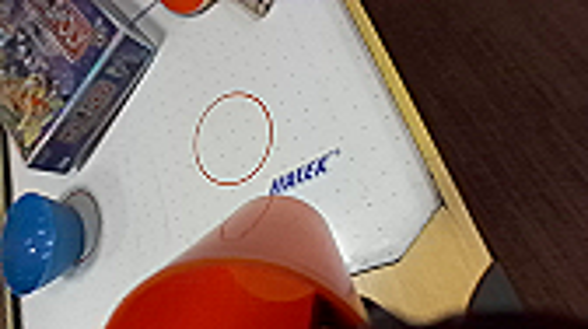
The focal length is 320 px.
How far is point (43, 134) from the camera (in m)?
0.485
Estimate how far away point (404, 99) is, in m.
0.300
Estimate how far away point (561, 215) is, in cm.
82.9
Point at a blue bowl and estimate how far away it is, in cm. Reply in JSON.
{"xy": [43, 229], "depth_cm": 54.9}
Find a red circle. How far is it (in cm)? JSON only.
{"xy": [236, 92], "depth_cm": 41.7}
